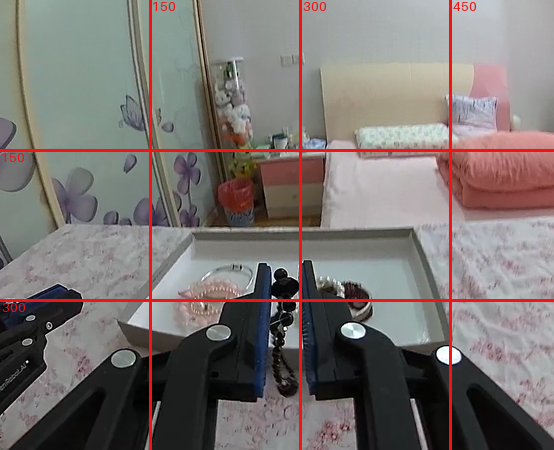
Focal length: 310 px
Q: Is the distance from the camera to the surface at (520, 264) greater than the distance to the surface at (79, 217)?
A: No
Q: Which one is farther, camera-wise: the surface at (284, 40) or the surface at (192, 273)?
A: That would be the surface at (284, 40).
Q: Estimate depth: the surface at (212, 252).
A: It's about 45.7 centimeters away.
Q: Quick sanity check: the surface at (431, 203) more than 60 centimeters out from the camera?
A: Yes
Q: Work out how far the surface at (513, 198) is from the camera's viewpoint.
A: 96.5 centimeters.
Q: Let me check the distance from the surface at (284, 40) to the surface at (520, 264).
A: roughly 220.2 centimeters
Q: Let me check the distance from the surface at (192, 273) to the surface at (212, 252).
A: About 5.0 centimeters.
